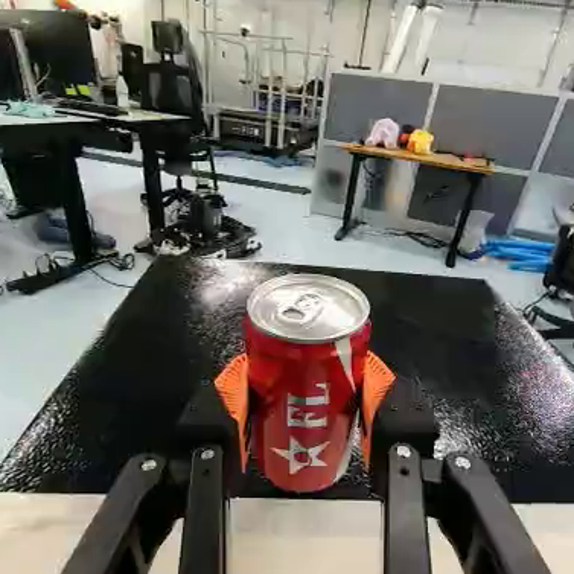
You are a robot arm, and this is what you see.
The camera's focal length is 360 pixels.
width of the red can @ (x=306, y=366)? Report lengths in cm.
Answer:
That'd be about 5.2cm.
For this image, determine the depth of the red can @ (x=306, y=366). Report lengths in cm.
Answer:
15.4cm.
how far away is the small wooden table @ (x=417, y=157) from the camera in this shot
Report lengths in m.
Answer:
Depth: 2.398m.
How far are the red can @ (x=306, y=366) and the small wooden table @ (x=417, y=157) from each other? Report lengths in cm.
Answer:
Looks like 256.9cm.
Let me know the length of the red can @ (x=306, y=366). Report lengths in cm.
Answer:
It comes to about 11.7cm.
